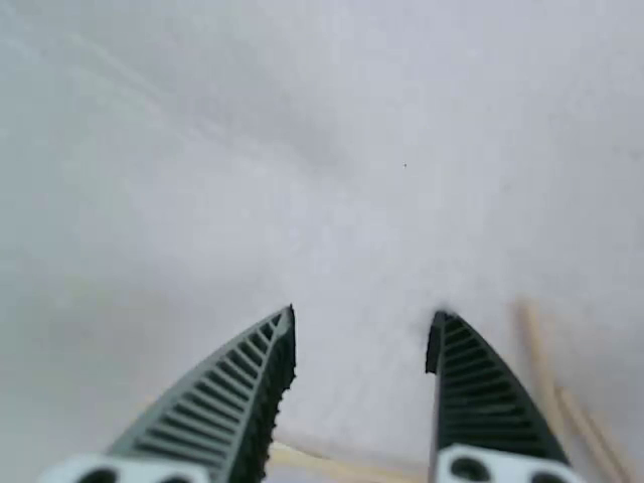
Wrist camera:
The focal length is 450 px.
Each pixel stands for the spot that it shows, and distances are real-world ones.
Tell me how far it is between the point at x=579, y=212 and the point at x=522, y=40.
about 7.2 cm
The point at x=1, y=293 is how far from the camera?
about 20.2 cm
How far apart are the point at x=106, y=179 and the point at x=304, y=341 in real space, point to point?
about 10.9 cm
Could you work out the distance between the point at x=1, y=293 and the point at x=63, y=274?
about 3.1 cm
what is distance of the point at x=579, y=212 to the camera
about 18.7 cm
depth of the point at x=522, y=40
about 17.8 cm
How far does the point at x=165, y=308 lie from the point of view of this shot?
about 20.0 cm
